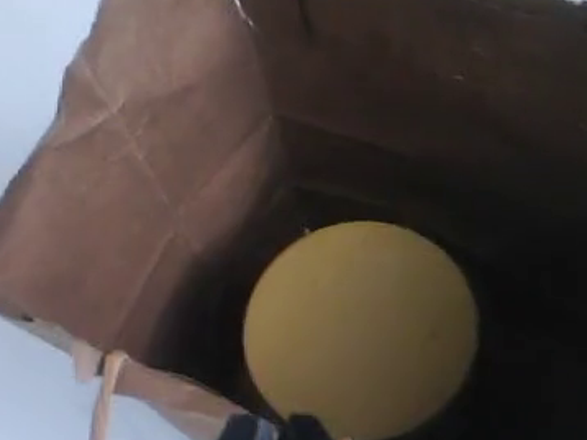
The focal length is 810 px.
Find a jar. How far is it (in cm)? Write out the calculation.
Location: (361, 355)
Endpoints: (254, 285), (466, 373)
Size in pixels = √((466 − 254)² + (373 − 285)²) = 230 px
Real size ≈ 8.8 cm
Distance = focal length × real size ÷ size in pixels = 810 × 8.8 ÷ 230 = 31.0 cm
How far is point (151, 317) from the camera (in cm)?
34.7
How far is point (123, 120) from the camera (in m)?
0.27
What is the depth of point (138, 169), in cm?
29.2
